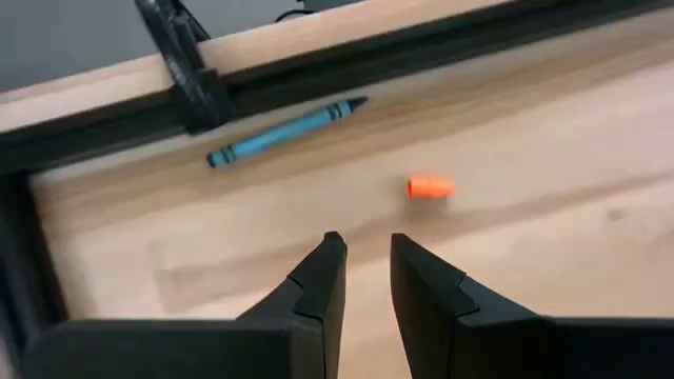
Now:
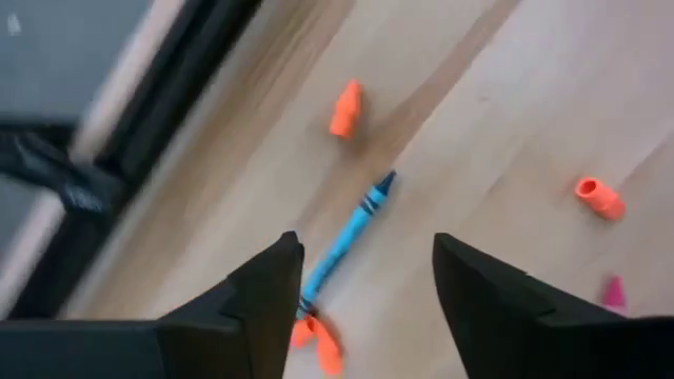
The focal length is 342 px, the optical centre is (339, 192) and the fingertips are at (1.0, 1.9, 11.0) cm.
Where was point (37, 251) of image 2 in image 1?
[100, 105]
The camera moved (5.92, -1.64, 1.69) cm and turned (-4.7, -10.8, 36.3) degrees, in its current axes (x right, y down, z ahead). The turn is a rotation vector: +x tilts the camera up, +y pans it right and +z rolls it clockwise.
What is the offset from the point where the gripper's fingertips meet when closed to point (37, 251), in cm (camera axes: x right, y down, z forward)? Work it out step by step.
Same point in image 1: (100, 105)
Lens distortion: small
Without the rotation = (100, 105) rotated by (4.7, 10.8, -36.3) degrees = (169, 213)
Shift in x = 169 - 37 = 132 px
Pixels from centre = 169 - 339 = -170 px
Depth = (focal length * move right - pixels from centre * move ahead) / shift = (342 * 5.92 - (-170) * 1.69) / 132 = (2024.64 - (-287.3)) / 132 = 2311.94 / 132 = 17.5 cm
Right of the camera: about -15.7 cm
Down from the camera: about 3.0 cm
Offset = (right, down, depth) - fingertips = (-15.7, 3.0, 17.5) - (1.0, 1.9, 11.0) = (-16.7, 1.1, 6.5) cm
Would the fingertips close on that exact spot? no
